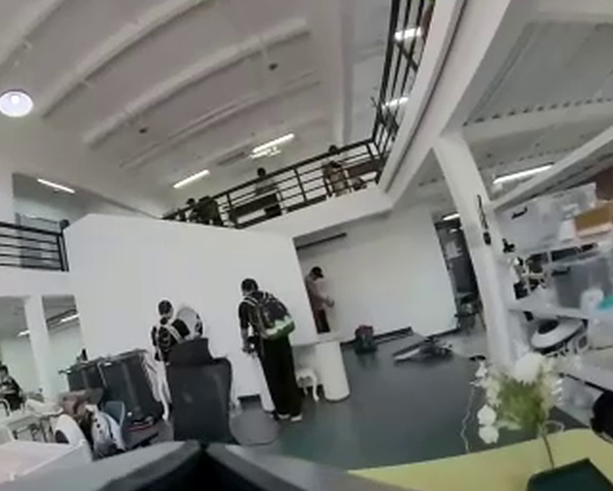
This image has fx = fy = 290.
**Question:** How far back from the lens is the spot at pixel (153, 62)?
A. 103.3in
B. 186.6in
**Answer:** B.

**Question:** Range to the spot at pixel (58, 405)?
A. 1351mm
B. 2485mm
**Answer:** B.

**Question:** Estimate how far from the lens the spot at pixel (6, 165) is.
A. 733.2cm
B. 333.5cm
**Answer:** B.

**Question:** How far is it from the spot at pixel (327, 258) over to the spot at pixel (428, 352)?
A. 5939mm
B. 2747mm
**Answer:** B.

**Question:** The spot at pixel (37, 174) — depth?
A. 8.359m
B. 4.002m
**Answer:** B.

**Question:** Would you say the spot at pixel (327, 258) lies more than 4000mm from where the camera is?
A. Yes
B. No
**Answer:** A.

